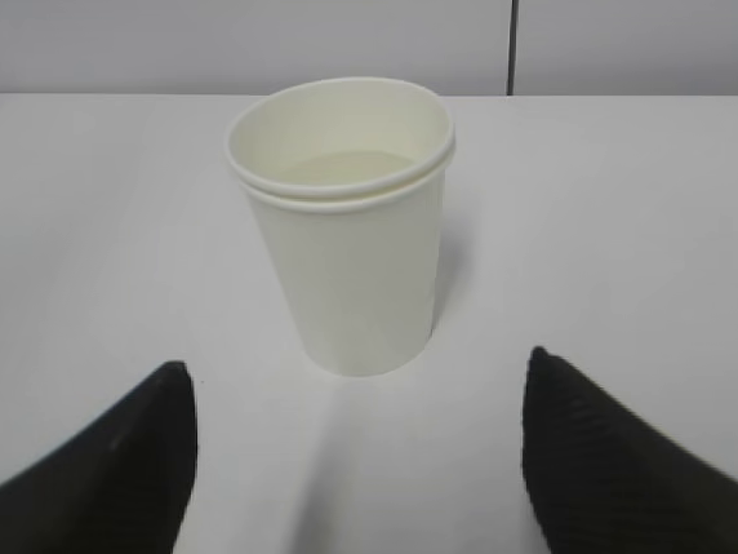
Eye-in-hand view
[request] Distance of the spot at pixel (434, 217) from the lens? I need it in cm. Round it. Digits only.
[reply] 20
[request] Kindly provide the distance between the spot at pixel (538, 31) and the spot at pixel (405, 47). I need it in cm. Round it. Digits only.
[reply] 8
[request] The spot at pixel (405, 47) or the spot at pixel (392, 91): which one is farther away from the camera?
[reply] spot at pixel (405, 47)
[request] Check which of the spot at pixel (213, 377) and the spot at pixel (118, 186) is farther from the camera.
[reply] spot at pixel (118, 186)
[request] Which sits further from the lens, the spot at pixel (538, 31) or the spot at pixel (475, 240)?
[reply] spot at pixel (538, 31)
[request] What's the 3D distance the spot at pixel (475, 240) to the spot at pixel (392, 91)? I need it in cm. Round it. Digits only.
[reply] 10
